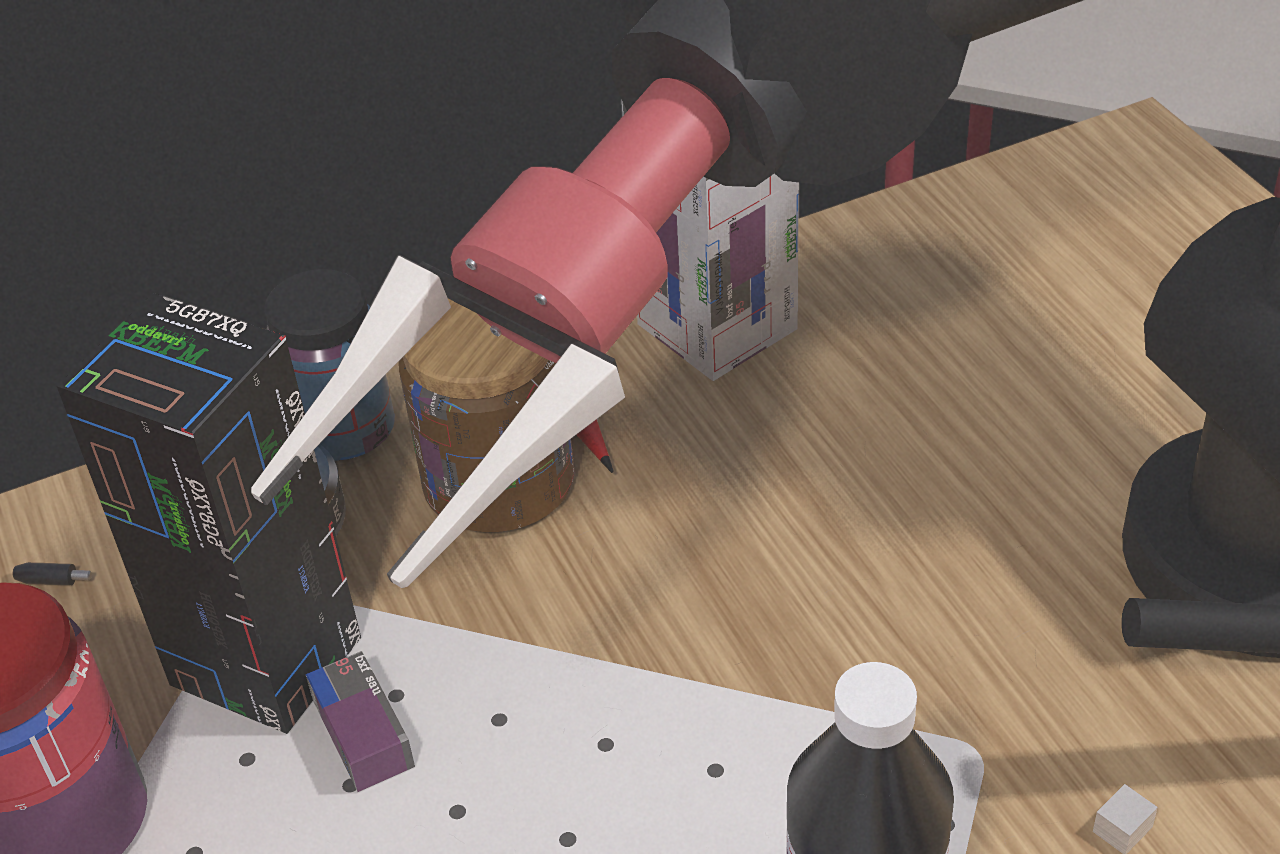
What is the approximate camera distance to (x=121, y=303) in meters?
2.33

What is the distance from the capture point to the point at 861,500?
3.397 feet

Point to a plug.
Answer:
[49,573]

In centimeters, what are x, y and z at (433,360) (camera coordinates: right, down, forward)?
(-10.8, -3.5, 96.2)

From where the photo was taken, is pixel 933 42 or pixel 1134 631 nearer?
pixel 933 42

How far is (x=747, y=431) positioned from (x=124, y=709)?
0.38 metres

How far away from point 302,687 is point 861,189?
160.5cm

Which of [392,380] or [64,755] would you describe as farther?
[392,380]

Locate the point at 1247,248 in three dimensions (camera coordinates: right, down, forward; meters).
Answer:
(0.288, -0.085, 0.872)

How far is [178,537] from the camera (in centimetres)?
85.5

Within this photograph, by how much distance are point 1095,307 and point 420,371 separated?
1.441ft

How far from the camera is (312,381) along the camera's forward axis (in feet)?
3.37

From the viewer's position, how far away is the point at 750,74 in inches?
28.28

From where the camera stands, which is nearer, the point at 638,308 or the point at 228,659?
the point at 638,308

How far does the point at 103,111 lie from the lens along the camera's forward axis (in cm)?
263.6

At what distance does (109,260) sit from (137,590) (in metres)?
1.57

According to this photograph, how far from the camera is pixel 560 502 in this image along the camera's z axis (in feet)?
3.40

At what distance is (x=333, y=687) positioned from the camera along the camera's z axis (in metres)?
0.93

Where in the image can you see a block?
(1124,819)
